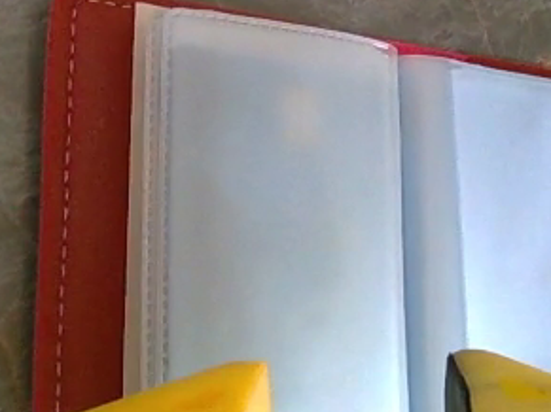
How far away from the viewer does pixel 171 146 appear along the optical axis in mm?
124

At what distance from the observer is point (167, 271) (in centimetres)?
12.4

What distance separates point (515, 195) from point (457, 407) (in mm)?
101

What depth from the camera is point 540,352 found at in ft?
0.572

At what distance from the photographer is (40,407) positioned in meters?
0.121

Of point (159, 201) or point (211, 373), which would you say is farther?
point (159, 201)

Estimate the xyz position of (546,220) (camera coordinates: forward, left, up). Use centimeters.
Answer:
(18.0, -6.7, -0.4)

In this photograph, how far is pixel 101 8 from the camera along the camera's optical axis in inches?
4.84

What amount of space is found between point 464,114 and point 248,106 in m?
0.059

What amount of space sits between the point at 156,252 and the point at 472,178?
0.253 feet

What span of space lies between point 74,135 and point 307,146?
0.134ft

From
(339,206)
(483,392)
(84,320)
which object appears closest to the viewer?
(483,392)

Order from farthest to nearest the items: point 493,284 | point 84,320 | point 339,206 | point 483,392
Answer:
point 493,284 → point 339,206 → point 84,320 → point 483,392

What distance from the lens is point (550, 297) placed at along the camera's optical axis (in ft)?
0.587

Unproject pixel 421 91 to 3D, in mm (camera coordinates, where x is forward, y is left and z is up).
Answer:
(160, -32, 25)

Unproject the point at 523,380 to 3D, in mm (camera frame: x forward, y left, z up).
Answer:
(81, -27, -19)

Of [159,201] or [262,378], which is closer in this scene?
[262,378]

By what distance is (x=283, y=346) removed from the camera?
0.440 feet

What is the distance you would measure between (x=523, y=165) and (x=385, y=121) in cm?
4.7

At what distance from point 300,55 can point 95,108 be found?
0.038 metres

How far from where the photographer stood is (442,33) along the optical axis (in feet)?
0.583

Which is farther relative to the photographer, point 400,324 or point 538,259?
point 538,259

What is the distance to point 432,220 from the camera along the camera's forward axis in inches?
6.25
